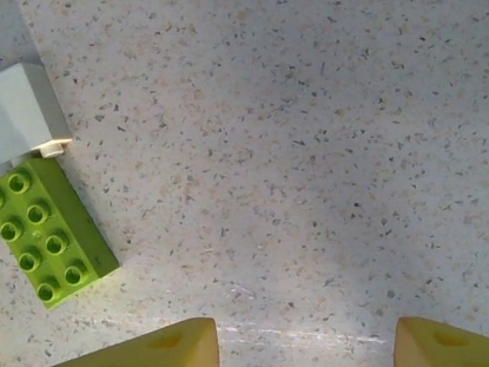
For the fingertips to be even with the green lego @ (57, 244), the arm must advance 10.2 centimeters.
For the fingertips to be even with the white lego @ (15, 105), the arm must advance 13.0 centimeters.
Before approaching the white lego @ (15, 105), the arm must first move 13.0 centimeters left and 0.6 centimeters up.
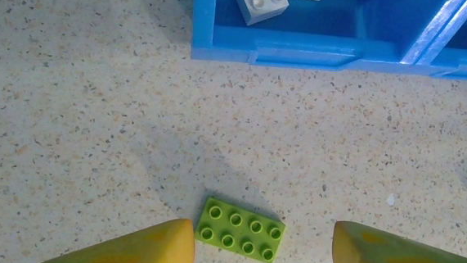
For the fingertips to be even with the green brick, the arm must advance 10.4 centimeters.
